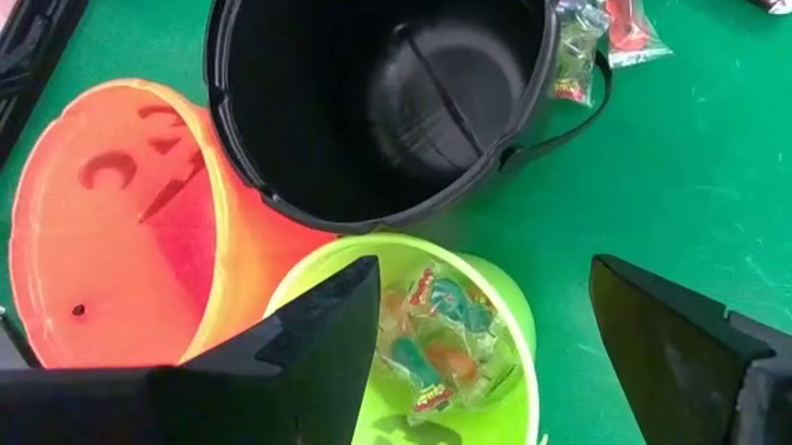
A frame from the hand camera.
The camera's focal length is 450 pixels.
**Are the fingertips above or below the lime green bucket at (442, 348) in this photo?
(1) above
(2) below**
(1) above

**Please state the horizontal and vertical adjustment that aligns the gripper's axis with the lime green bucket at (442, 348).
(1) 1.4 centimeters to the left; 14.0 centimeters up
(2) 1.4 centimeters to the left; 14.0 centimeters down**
(2) 1.4 centimeters to the left; 14.0 centimeters down

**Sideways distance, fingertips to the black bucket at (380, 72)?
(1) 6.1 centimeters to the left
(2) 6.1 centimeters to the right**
(1) 6.1 centimeters to the left

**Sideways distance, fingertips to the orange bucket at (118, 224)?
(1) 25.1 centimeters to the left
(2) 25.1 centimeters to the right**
(1) 25.1 centimeters to the left

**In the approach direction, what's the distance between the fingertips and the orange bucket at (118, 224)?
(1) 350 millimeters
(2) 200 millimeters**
(2) 200 millimeters

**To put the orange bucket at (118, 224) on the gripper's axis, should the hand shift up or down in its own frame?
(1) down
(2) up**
(1) down

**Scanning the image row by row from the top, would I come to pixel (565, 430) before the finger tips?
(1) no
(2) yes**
(1) no

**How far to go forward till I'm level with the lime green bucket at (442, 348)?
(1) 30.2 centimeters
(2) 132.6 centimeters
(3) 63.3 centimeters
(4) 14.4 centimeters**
(4) 14.4 centimeters

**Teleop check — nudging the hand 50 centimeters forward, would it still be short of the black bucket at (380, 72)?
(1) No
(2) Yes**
(1) No

